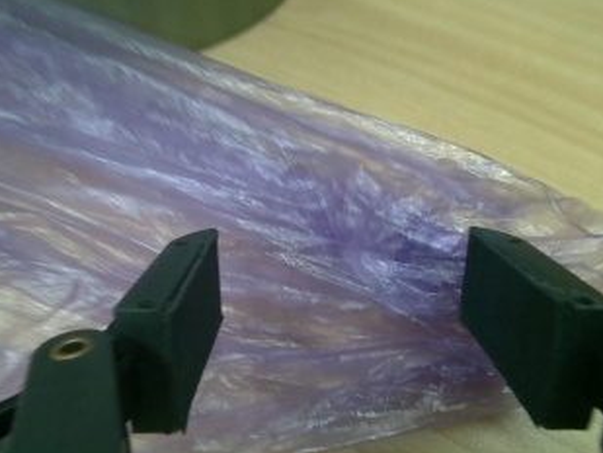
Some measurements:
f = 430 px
**Question:** Measure how much further back point 449,153 is relative to point 190,284. Use a full sentence.
**Answer:** Behind point 190,284, at a greater camera distance, sits point 449,153, by 2.6 inches.

**Question:** the camera and point 192,282 more than 1 inch apart? True or false?
**Answer:** true

**Question:** Which of point 533,414 or point 334,274 is the shorter distance from the camera? Use a full sentence.
**Answer:** In this photo, of point 533,414 and point 334,274, the one closer to the camera is point 533,414.

**Question:** Can you estimate how far point 449,153 is from point 533,414? Use a full sentence.
**Answer:** The vector from point 533,414 to point 449,153 has a length of 3.5 inches.

**Question:** What is the distance between the camera and point 272,434? Use a full sentence.
**Answer:** In this image, the depth of point 272,434 is roughly 3.4 inches.

